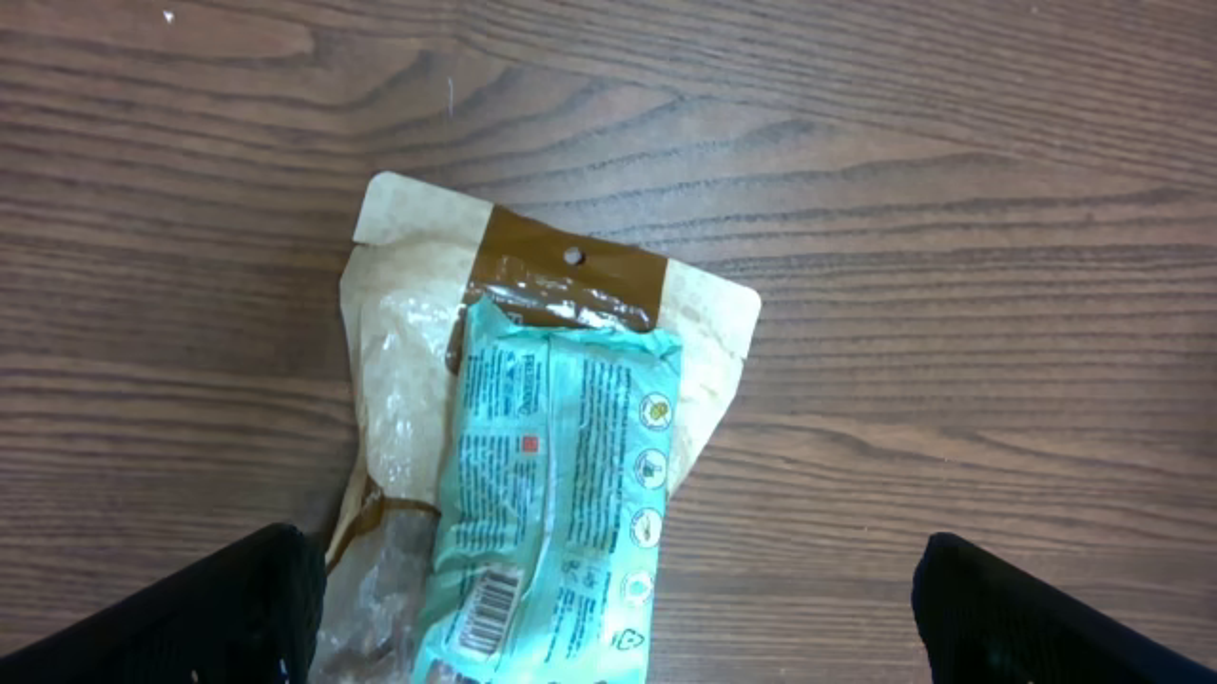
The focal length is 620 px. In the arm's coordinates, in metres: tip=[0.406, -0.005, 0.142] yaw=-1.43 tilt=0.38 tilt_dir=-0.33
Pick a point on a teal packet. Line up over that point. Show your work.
Teal packet: pixel (535, 616)
Where the gripper would land: (548, 408)
Gap right in the picture ≈ -0.006 m
Gap up in the picture ≈ -0.066 m
Picture right, in the arm's axes = (cos(yaw), sin(yaw)) = (cos(-1.43), sin(-1.43)) = (0.140, -0.990)
Picture up, in the arm's axes = (-sin(yaw), cos(yaw)) = (0.990, 0.140)
Move = gap right * picture right + gap up * picture up = -0.006 * (0.140, -0.990) + (-0.066) * (0.990, 0.140) = (-0.066, -0.003) m
Target = tip + move = (0.406, -0.005) + (-0.066, -0.003) = (0.340, -0.008) m
Length of the move = sqrt((-0.066)^2 + (-0.003)^2) = 0.066 m
Already lined up (within 0.02 m)? 0.066 >= 0.02, so no
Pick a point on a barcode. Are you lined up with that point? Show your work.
Barcode: pixel (491, 601)
Where the gripper would land: (548, 408)
Gap right in the picture ≈ -0.020 m
Gap up in the picture ≈ -0.061 m
Picture right, in the arm's axes = (cos(yaw), sin(yaw)) = (cos(-1.43), sin(-1.43)) = (0.140, -0.990)
Picture up, in the arm's axes = (-sin(yaw), cos(yaw)) = (0.990, 0.140)
Move = gap right * picture right + gap up * picture up = -0.020 * (0.140, -0.990) + (-0.061) * (0.990, 0.140) = (-0.063, 0.011) m
Target = tip + move = (0.406, -0.005) + (-0.063, 0.011) = (0.343, 0.006) m
Length of the move = sqrt((-0.063)^2 + 0.011^2) = 0.064 m
Lined up (within 0.02 m)? 0.064 >= 0.02, so no
